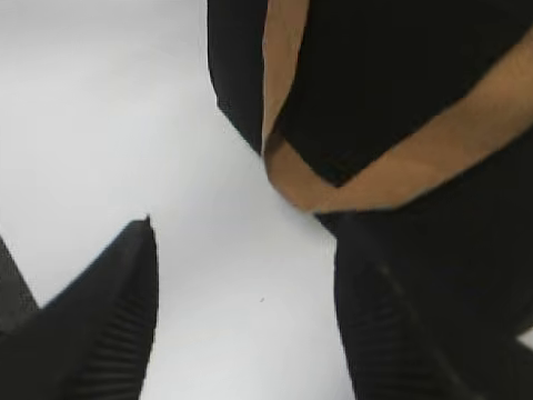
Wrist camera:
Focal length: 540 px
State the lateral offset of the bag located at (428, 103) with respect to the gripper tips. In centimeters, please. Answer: right: 7.8 cm
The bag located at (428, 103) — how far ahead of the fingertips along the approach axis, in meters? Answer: 0.115 m
